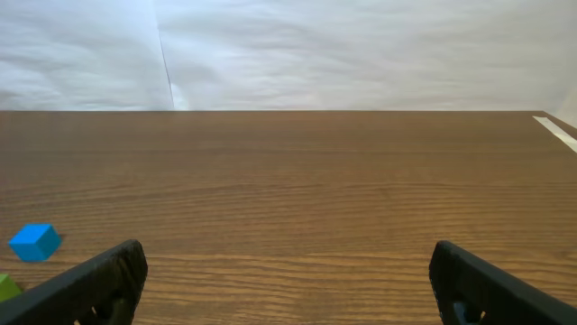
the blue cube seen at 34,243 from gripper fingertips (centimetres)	32.1
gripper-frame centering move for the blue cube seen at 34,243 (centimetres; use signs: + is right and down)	[-25.5, 13.3]
